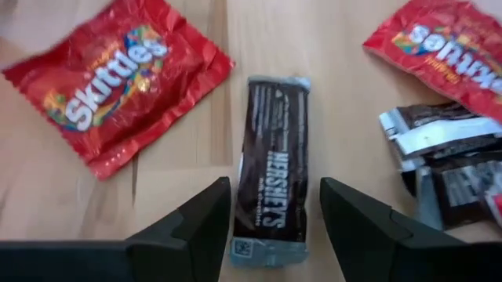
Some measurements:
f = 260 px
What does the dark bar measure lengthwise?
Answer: Approximately 0.084 m.
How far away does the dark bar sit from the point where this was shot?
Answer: Approximately 0.104 m.
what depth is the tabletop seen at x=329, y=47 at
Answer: Approximately 0.140 m.
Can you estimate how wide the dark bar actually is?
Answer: Approximately 0.029 m.
